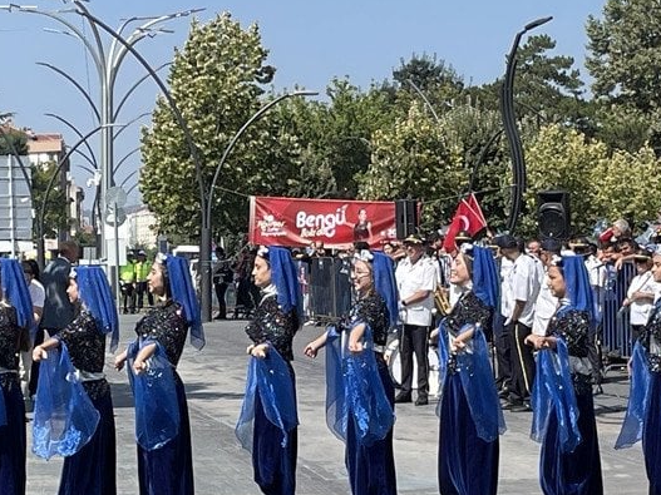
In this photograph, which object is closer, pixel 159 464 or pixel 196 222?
pixel 159 464

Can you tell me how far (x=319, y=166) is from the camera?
234 ft

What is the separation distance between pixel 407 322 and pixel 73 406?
936 centimetres

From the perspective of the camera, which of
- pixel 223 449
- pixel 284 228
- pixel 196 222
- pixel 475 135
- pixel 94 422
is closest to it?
pixel 94 422

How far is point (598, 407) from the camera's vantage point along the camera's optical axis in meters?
18.1

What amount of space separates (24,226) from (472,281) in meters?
16.6

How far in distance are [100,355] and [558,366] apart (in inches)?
116

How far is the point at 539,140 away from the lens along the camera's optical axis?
73.1 metres

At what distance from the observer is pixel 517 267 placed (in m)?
17.3

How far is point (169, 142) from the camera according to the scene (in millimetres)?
54140

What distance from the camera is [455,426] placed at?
1075 centimetres

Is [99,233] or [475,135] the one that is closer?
[99,233]

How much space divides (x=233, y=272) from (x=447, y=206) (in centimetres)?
1927

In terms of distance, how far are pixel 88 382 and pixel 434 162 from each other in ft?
162

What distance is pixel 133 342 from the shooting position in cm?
1065

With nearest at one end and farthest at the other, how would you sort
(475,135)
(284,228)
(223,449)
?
(223,449), (284,228), (475,135)

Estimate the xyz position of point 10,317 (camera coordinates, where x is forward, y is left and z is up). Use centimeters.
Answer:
(1029, 203, -45)

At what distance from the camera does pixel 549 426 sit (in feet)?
34.8

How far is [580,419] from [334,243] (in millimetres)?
28462

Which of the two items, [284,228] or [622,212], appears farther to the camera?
[622,212]

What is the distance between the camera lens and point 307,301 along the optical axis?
3624 centimetres

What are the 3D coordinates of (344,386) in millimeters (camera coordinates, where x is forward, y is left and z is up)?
(10613, -88, -902)

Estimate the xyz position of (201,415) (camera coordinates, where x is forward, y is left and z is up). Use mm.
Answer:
(18075, 1431, -1862)
